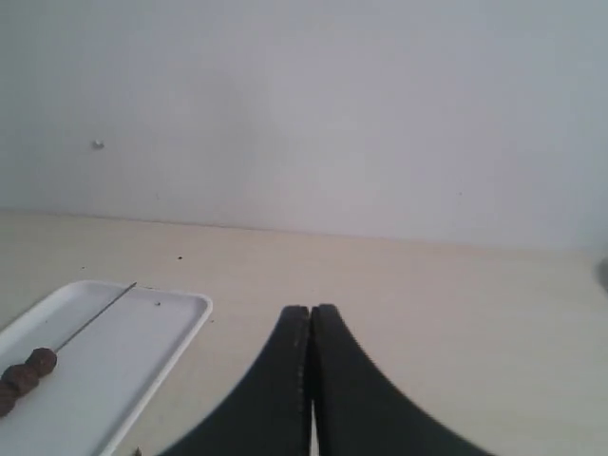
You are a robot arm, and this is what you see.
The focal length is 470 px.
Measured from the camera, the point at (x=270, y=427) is 6.8 centimetres away.
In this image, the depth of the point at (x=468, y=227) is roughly 67.5 centimetres.
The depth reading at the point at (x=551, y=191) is 63.5 centimetres.
